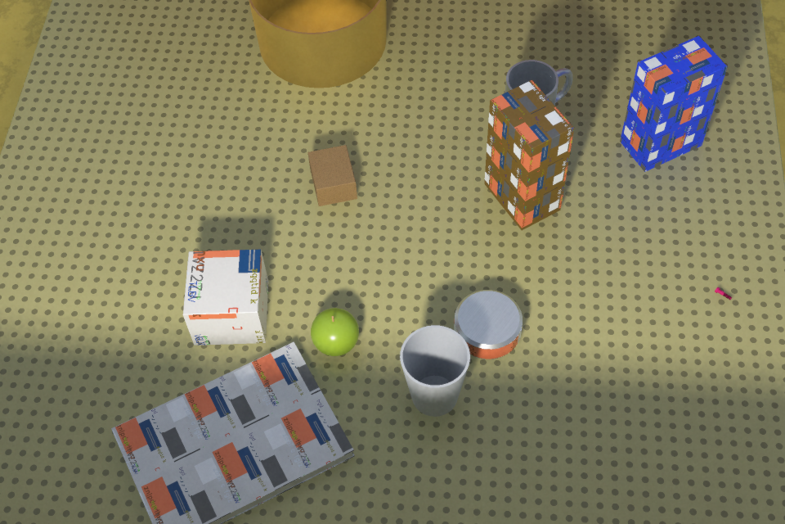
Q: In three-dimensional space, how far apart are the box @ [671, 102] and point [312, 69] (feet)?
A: ~1.7 ft
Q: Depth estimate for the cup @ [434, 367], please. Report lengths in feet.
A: ~4.5 ft
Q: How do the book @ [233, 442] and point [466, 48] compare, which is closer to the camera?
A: the book @ [233, 442]
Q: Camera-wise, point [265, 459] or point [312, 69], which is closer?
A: point [265, 459]
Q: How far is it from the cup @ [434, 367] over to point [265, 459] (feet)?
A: ~0.8 ft
